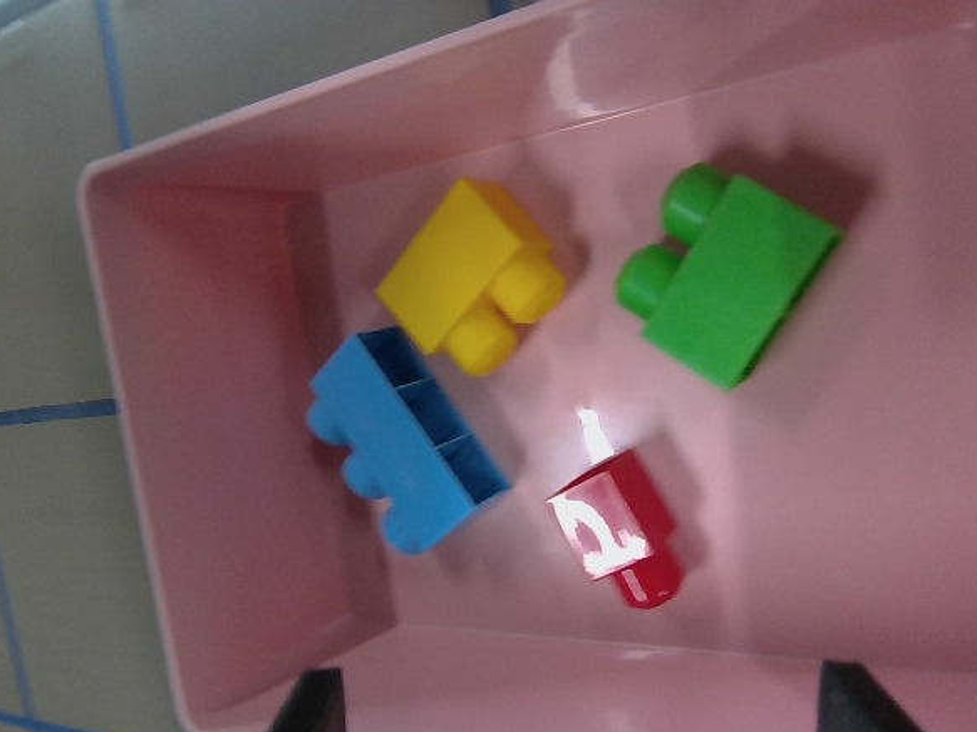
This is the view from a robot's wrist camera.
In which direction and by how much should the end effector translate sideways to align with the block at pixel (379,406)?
Left by 74 mm.
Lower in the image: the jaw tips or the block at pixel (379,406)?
The jaw tips.
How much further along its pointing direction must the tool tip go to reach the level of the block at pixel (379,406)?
186 mm.
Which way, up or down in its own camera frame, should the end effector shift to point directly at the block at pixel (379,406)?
Up.
